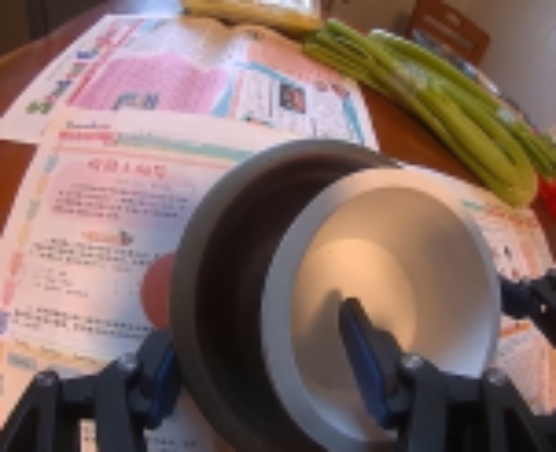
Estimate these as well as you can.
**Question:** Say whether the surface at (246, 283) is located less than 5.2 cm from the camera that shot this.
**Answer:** Nope

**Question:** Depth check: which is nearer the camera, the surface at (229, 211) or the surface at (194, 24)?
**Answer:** The closer one is the surface at (229, 211).

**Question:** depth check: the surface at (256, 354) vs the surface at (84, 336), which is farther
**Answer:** Farther: the surface at (84, 336)

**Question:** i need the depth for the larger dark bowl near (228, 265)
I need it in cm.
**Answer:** Looks like 10.9 cm.

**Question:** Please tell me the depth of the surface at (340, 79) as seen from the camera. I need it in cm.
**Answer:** 35.0 cm, roughly.

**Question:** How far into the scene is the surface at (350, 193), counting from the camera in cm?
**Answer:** Depth: 10.0 cm.

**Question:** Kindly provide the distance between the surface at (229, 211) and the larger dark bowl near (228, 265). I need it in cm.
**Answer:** It's about 2.0 cm.

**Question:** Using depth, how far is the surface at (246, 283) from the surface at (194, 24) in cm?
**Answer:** ~36.3 cm

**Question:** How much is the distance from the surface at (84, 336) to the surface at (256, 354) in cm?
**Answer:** Roughly 10.5 cm.

